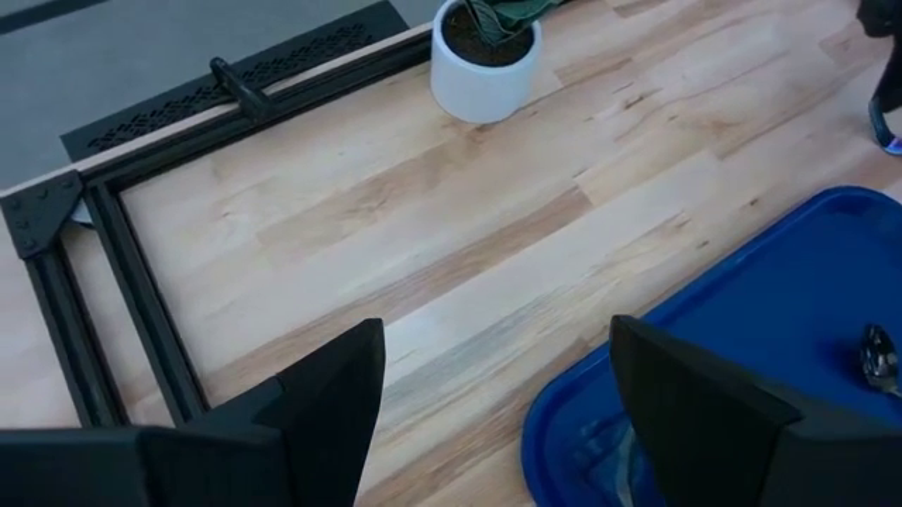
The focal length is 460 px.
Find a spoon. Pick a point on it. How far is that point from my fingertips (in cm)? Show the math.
Where the fingertips would meet: pixel (497, 337), depth ≈ 11.0 cm
Spoon: pixel (878, 357), depth ≈ 39.3 cm
Ahead = object depth - fingertip depth = 39.3 - 11.0 = 28.3 cm
Right of the fingertips ≈ 35.8 cm
Down from the fingertips ≈ 6.7 cm
Straight-line distance = √(ahead² + right² + down²) = √(28.3² + 35.8² + 6.7²) = 46.1 cm
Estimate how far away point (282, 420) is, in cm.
6.0
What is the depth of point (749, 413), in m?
0.063
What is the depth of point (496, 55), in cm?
40.6
